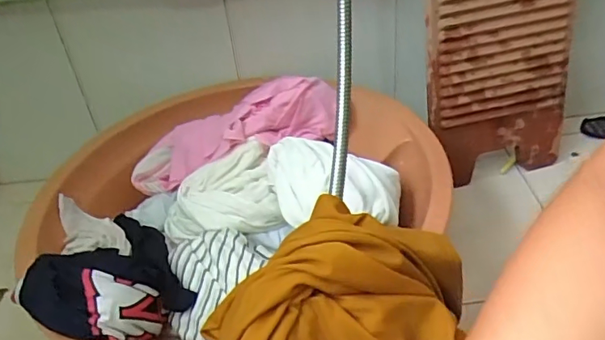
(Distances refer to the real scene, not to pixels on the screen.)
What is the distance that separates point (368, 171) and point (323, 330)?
22.5cm

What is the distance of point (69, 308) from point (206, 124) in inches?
13.10

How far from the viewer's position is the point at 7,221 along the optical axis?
34.09 inches

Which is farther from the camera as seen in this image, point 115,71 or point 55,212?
point 115,71

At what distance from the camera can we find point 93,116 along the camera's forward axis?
869 millimetres

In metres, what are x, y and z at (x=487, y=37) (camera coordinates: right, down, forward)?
(0.243, -0.174, 0.682)

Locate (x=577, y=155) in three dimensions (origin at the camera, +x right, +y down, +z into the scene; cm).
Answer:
(43.7, -2.2, 82.2)

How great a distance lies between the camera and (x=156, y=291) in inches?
20.02

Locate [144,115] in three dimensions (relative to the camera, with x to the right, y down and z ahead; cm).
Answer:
(-23.5, -8.1, 77.0)

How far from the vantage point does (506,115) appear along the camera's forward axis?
740mm

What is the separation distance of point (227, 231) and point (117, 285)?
13.3cm

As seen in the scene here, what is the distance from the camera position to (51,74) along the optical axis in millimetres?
814

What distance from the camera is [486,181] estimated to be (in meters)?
0.79

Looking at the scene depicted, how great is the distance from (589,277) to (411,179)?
0.38 metres

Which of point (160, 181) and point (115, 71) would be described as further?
point (115, 71)

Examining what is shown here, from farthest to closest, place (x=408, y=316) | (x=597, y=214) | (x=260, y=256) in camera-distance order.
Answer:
(x=260, y=256) → (x=408, y=316) → (x=597, y=214)

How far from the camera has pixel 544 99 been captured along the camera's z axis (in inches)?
28.92

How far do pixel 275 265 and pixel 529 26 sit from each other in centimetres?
50.4

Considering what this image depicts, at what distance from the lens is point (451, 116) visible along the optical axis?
0.73m

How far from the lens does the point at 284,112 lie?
664 millimetres

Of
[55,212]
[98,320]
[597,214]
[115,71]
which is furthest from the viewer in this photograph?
[115,71]

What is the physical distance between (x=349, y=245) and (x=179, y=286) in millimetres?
208

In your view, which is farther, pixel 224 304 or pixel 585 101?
pixel 585 101
